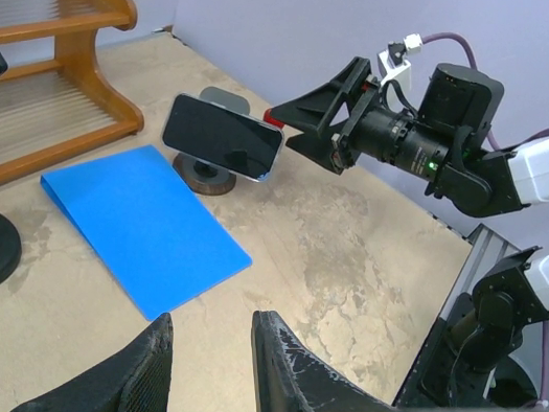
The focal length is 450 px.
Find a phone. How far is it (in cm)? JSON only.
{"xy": [227, 139], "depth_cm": 57.3}
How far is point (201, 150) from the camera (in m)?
0.576
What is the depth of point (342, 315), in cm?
55.5
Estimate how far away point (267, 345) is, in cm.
12.0
